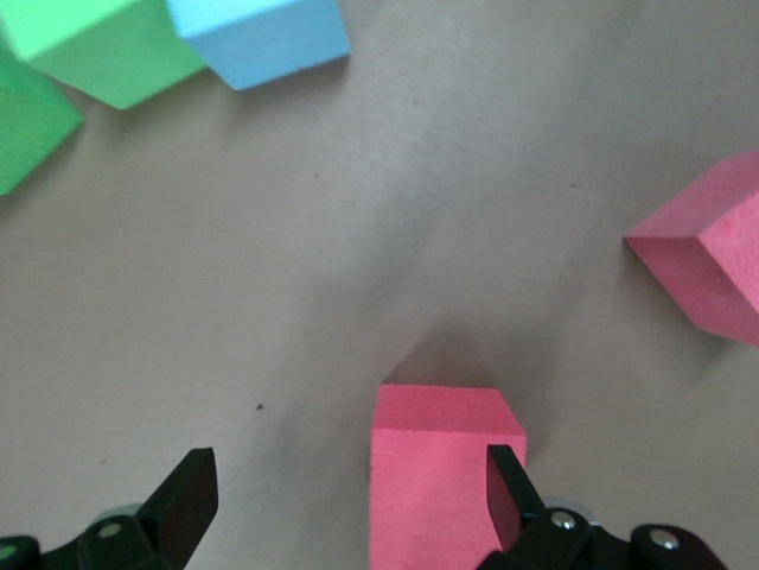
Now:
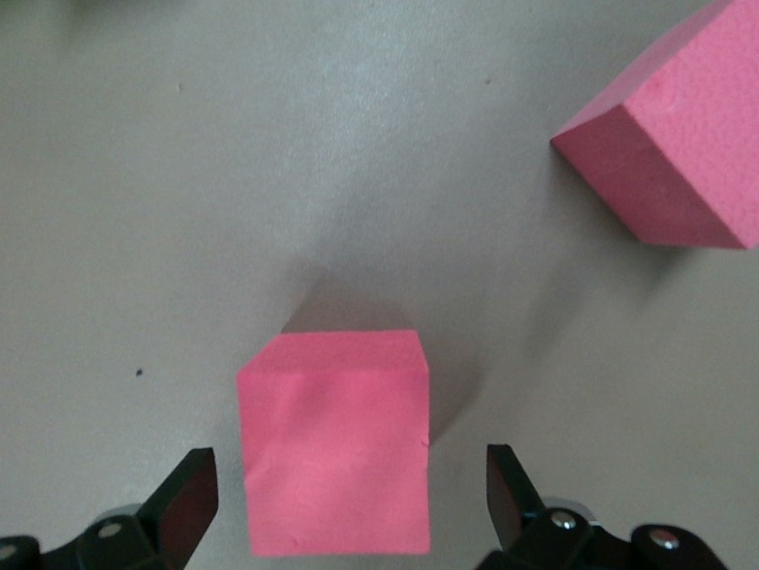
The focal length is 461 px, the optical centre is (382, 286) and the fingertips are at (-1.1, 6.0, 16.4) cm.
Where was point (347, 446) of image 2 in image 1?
[455, 491]
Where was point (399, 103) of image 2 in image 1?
[496, 200]
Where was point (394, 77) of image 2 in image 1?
[493, 177]
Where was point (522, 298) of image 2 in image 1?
[590, 367]
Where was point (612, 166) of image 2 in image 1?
[679, 272]
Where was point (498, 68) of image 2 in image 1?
[582, 175]
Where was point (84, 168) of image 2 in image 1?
[230, 235]
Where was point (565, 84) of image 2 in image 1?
[638, 192]
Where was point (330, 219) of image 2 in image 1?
[432, 292]
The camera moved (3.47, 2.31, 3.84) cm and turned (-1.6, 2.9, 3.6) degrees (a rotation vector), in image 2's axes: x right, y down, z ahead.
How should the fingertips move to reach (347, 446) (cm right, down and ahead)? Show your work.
In image 1: (455, 491)
Lens distortion: small
Corrected for the turn = (455, 491) rotated by (1.6, -2.9, -3.6) degrees = (443, 470)
Disparity in x = 443 - 347 = 96 px
Pixels from centre = 443 - 382 = 61 px
Depth = (focal length × move right - pixels from centre × move ahead) / disparity = (461 × 3.47 - 61 × 3.84) / 96 = (1599.67 - 234.24) / 96 = 1365.43 / 96 = 14.2 cm
Right of the camera = (x - centre x) × depth / focal length = (347 - 382) × 14.2 / 461 = -1.1 cm
Down from the camera = (y - centre y) × depth / focal length = (446 - 286) × 14.2 / 461 = 4.9 cm
From the fingertips = (right, down, depth) - fingertips = (-1.1, 4.9, 14.2) - (-1.1, 6.0, 16.4) = (0.0, -1.1, -2.2) cm
Between the fingers? maybe
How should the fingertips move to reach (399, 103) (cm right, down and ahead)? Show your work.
In image 1: (496, 200)
Lens distortion: small
Corrected for the turn = (496, 200) rotated by (1.6, -2.9, -3.6) degrees = (466, 181)
Disparity in y = 181 - 103 = 78 px
Pixels from centre = 181 - 286 = -105 px
Depth = (focal length × move down - pixels from centre × move ahead) / disparity = (461 × 2.31 - (-105) × 3.84) / 78 = (1064.91 - (-403.2)) / 78 = 1468.11 / 78 = 18.8 cm
Right of the camera = (x - centre x) × depth / focal length = (399 - 382) × 18.8 / 461 = 0.7 cm
Down from the camera = (y - centre y) × depth / focal length = (103 - 286) × 18.8 / 461 = -7.5 cm
From the fingertips = (right, down, depth) - fingertips = (0.7, -7.5, 18.8) - (-1.1, 6.0, 16.4) = (1.8, -13.5, 2.4) cm
Between the fingers? no
